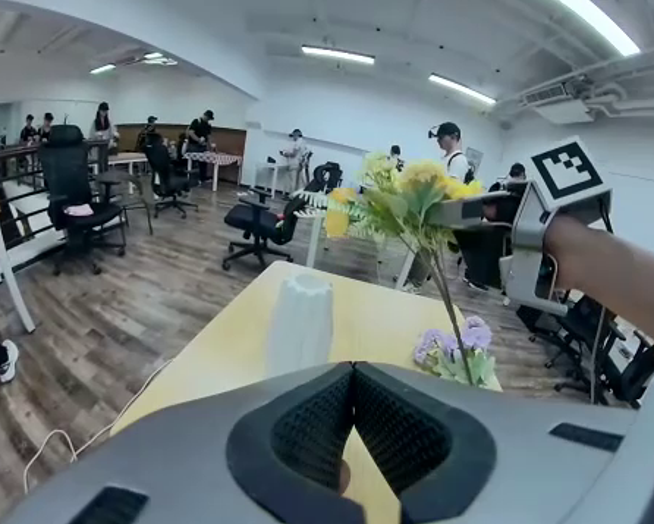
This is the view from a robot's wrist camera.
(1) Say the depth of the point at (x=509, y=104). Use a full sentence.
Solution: The point at (x=509, y=104) appears at a camera distance of 3.17 m.
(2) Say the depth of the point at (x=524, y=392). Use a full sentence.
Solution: The point at (x=524, y=392) appears at a camera distance of 1.24 m.
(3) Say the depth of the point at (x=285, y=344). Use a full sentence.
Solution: The point at (x=285, y=344) appears at a camera distance of 0.21 m.
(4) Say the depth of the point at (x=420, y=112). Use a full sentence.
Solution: The point at (x=420, y=112) appears at a camera distance of 4.37 m.
